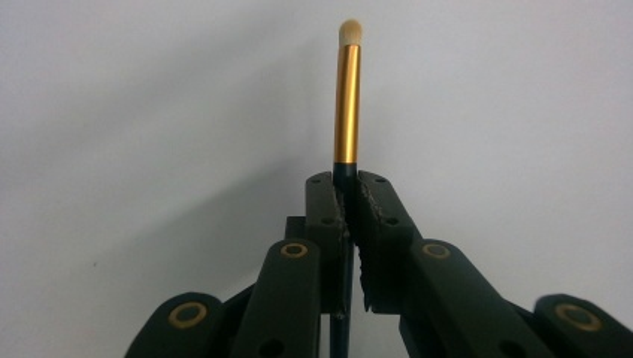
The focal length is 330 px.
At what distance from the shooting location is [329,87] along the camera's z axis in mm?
145

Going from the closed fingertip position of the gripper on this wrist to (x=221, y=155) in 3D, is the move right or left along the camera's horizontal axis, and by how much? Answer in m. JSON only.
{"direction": "left", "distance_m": 0.050}

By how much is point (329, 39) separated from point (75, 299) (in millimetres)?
152

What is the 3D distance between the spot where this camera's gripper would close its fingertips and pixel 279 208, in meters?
0.036

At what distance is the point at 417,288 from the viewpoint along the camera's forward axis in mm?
64

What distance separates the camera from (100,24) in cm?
13.7

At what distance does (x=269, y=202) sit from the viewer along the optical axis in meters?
0.138

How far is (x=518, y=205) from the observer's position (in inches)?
5.88

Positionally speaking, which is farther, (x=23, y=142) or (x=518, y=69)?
(x=518, y=69)

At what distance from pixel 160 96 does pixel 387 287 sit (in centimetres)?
12.0

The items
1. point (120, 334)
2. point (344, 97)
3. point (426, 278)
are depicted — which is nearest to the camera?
point (426, 278)

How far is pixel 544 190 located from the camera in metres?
0.151

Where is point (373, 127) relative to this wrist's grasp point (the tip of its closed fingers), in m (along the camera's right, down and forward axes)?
(0.016, -0.031, 0.032)

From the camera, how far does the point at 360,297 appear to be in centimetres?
13.1

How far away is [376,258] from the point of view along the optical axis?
7.3 cm

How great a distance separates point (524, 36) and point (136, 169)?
19.0cm

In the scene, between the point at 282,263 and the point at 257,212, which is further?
the point at 257,212

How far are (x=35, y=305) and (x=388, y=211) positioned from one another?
5.61 inches

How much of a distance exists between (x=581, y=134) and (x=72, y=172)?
0.755ft

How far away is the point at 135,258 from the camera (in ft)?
0.430

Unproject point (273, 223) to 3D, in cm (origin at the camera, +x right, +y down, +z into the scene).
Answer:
(-1.8, 1.9, 13.8)

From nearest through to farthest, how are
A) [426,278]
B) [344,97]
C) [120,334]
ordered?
[426,278]
[344,97]
[120,334]

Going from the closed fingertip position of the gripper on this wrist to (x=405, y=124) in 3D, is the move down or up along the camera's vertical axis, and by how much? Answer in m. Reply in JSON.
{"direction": "up", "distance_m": 0.032}

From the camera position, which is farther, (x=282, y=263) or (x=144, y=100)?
(x=144, y=100)

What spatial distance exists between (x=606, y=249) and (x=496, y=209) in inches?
2.29

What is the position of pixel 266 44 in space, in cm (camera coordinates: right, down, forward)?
(-2.2, -6.0, 14.4)

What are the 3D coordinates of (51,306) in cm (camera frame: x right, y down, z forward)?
(-10.4, 5.0, 12.7)
